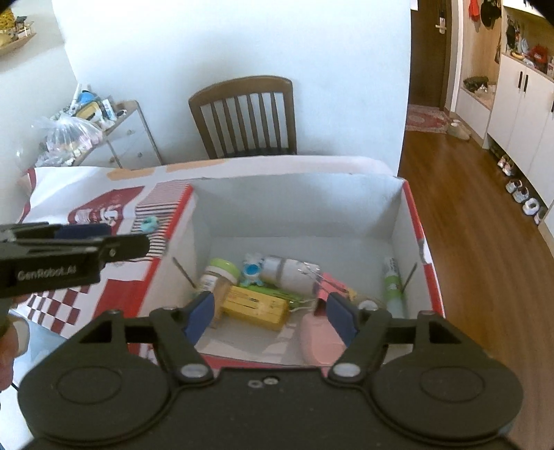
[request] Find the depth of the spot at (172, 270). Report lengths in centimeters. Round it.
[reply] 28 centimeters
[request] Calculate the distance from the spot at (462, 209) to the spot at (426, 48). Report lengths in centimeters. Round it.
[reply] 176 centimeters
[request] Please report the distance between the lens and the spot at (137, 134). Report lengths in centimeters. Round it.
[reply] 107 centimeters
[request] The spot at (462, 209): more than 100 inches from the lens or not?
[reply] No
